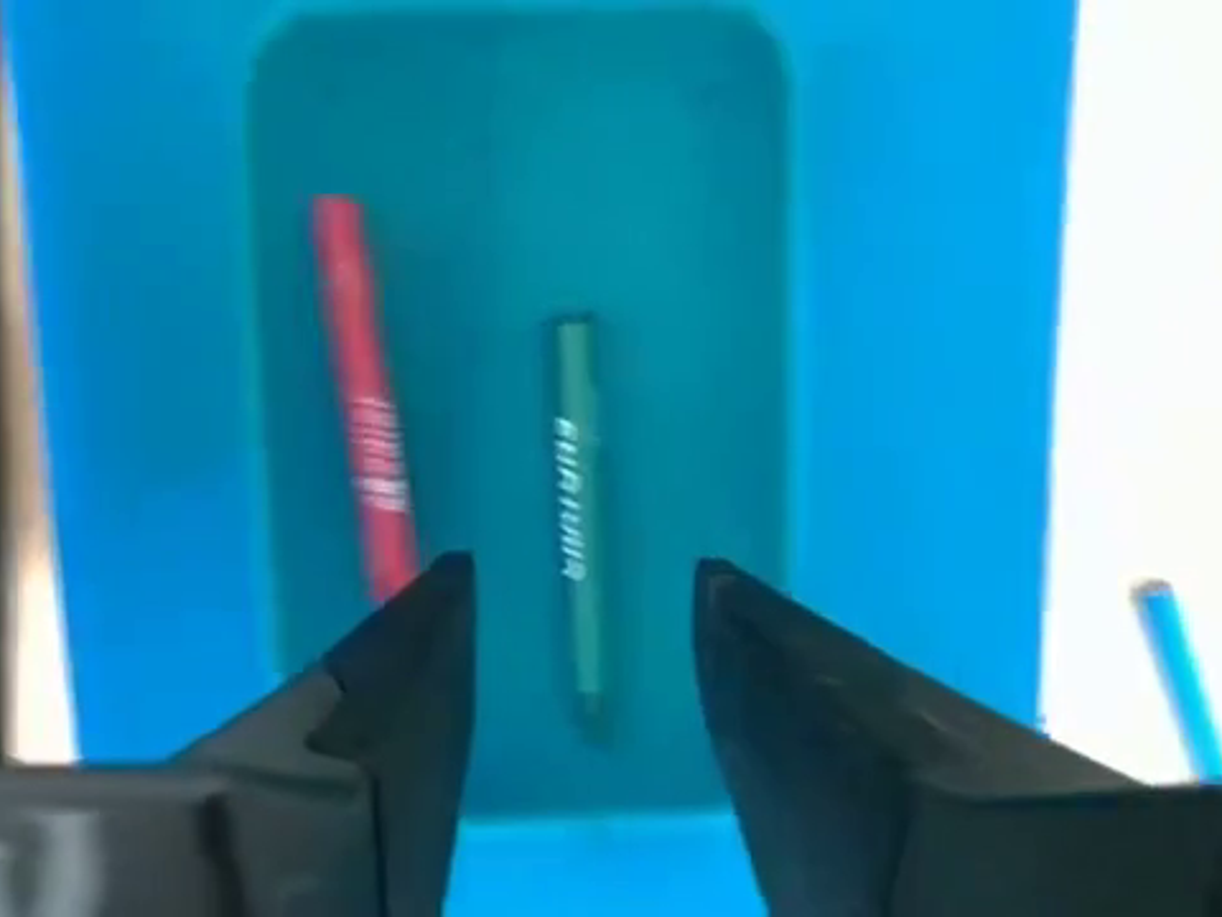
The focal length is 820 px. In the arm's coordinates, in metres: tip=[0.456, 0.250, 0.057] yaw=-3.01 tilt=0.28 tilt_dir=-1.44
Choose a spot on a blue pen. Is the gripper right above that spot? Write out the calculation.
Blue pen: pixel (1154, 594)
Spot straight below the gripper: (555, 518)
Gap right in the picture ≈ 0.136 m
Gap up in the picture ≈ -0.018 m
Picture right, in the arm's axes = (cos(yaw), sin(yaw)) = (cos(-3.01), sin(-3.01)) = (-0.991, -0.131)
Picture up, in the arm's axes = (-sin(yaw), cos(yaw)) = (0.131, -0.991)
Move = gap right × picture right + gap up × picture up = 0.136 × (-0.991, -0.131) + (-0.018) × (0.131, -0.991) = (-0.137, 0.000) m
New position = tip + move = (0.456, 0.250) + (-0.137, 0.000) = (0.319, 0.250) m
Distance to move = √((-0.137)² + 0.000²) = 0.137 m
Lined up (within 0.02 m)? 0.137 ≥ 0.02, so no
